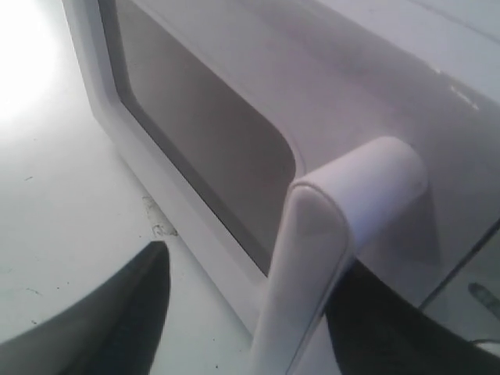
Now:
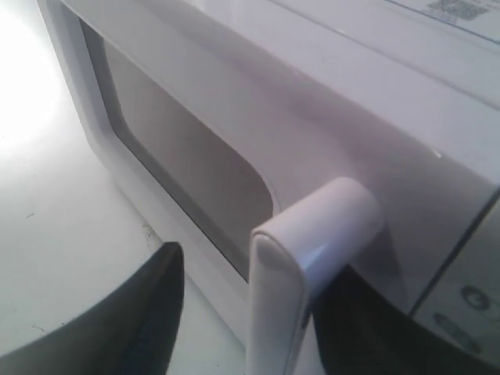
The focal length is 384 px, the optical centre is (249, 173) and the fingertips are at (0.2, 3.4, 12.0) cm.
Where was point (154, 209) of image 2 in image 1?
[157, 179]
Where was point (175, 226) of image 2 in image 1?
[179, 199]
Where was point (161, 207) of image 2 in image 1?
[165, 176]
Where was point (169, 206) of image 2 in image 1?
[173, 176]
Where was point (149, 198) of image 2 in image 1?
[153, 166]
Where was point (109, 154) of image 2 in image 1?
[114, 122]
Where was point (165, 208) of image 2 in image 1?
[169, 178]
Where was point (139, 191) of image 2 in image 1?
[143, 159]
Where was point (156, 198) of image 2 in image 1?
[160, 167]
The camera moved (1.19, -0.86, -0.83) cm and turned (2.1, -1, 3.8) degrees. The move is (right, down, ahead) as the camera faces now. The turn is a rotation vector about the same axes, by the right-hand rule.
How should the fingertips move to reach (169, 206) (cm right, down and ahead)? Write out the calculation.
Same point in image 1: (173, 176)
Lens distortion: small, but the shift is too small to rely on once the turn is undone
Depth ≈ 29.3 cm
Right of the camera = (x - centre x) × depth / focal length = (169 - 249) × 29.3 / 384 = -6.1 cm
Down from the camera = (y - centre y) × depth / focal length = (206 - 173) × 29.3 / 384 = 2.5 cm
Offset = (right, down, depth) - fingertips = (-6.1, 2.5, 29.3) - (0.2, 3.4, 12.0) = (-6.3, -0.9, 17.3) cm
Between the fingers? no
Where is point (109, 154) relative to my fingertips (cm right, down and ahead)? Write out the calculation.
Same point in image 1: (114, 122)
Lens distortion: small
Corrected for the turn = (114, 122) rotated by (-2.1, 1, -3.8) degrees = (119, 145)
Disparity in x = 119 - 109 = 10 px
Pixels from centre = 119 - 249 = -130 px
Depth = (focal length × move right - pixels from centre × move ahead) / disparity = (384 × 1.19 - (-130) × (-0.83)) / 10 = (456.96 - 107.9) / 10 = 349.06 / 10 = 34.9 cm
Right of the camera = (x - centre x) × depth / focal length = (109 - 249) × 34.9 / 384 = -12.7 cm
Down from the camera = (y - centre y) × depth / focal length = (154 - 173) × 34.9 / 384 = -1.7 cm
Offset = (right, down, depth) - fingertips = (-12.7, -1.7, 34.9) - (0.2, 3.4, 12.0) = (-12.9, -5.1, 22.9) cm
Between the fingers? no
